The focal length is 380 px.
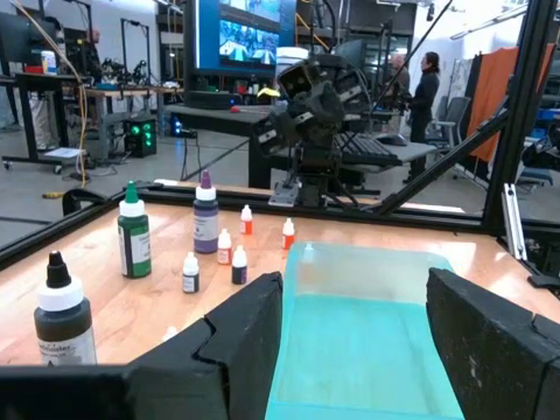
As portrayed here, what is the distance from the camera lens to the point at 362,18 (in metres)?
4.234

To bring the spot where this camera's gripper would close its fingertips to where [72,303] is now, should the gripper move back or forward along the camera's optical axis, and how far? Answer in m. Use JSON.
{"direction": "forward", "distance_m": 0.192}

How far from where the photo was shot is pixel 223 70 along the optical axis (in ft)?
4.641

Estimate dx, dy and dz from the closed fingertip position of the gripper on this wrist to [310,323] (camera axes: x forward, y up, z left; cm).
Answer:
(32.6, -11.1, -1.6)

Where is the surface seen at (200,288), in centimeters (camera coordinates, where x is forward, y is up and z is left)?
(49.3, -10.1, 10.0)

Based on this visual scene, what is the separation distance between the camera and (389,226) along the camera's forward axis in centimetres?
77.5

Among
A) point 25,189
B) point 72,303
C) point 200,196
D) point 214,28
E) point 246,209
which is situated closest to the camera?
point 72,303

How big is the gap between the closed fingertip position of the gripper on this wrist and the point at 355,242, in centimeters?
58.9

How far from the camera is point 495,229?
29.55 inches

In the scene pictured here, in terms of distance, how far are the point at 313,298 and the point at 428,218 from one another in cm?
42.1

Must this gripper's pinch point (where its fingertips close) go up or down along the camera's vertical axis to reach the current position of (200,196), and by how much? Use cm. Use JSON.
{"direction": "up", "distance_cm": 3.9}

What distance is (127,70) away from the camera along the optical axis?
14.240ft

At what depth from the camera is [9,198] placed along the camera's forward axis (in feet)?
10.292

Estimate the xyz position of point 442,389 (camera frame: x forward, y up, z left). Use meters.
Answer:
(0.338, -0.169, -0.153)

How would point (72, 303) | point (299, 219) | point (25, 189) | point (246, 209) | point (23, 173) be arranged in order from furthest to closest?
point (23, 173) > point (25, 189) > point (299, 219) > point (246, 209) > point (72, 303)

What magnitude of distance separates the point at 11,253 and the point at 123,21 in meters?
4.521

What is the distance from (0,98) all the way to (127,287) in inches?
215.78

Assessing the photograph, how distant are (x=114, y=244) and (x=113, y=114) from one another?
3914 mm

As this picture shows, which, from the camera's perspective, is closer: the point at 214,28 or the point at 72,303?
the point at 72,303

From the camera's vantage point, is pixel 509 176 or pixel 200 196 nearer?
pixel 200 196

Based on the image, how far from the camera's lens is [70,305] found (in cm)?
29.8

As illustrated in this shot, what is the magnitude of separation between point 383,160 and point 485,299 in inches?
39.19

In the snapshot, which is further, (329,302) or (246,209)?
(246,209)

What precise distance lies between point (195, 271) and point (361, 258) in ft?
0.679

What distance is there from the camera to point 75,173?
392.0 cm

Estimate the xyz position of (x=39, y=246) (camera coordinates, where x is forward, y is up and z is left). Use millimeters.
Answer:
(584, -54, 349)

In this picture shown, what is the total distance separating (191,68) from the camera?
51.17 inches
